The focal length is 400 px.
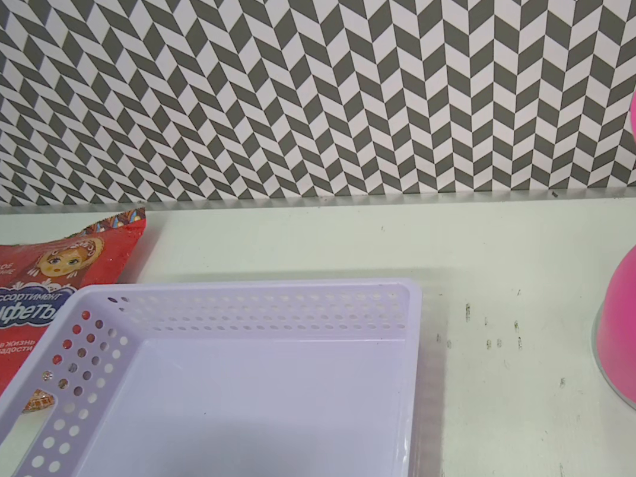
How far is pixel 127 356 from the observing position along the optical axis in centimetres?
47.8

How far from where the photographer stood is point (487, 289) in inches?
15.59

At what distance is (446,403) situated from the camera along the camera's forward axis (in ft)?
1.08

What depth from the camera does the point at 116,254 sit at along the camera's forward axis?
548 mm

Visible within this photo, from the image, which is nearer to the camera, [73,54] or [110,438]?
[110,438]

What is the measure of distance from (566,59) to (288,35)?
0.29m

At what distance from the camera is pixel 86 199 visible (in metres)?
0.70

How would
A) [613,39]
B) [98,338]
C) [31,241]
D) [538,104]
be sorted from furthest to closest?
[31,241] > [98,338] > [538,104] > [613,39]

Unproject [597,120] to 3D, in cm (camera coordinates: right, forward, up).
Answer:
(31.5, 40.7, 12.8)

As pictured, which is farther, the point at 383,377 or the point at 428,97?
the point at 428,97

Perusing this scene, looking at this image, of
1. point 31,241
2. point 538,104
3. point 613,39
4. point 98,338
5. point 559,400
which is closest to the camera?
point 559,400

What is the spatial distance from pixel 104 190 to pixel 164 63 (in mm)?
245

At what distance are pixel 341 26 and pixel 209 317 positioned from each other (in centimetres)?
30.3

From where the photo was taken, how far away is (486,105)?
436mm

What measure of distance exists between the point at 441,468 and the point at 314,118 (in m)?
0.38

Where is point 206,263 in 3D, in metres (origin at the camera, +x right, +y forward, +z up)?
(-0.130, 0.548, -0.033)

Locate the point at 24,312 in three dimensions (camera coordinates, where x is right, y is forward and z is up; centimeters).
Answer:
(-29.0, 49.5, -7.8)

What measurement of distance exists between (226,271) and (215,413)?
174mm

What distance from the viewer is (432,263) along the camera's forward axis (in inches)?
17.31

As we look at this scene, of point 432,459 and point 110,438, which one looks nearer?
point 432,459

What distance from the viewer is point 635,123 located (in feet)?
0.38

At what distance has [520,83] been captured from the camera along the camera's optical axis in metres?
0.41

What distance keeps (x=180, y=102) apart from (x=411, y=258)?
321 millimetres
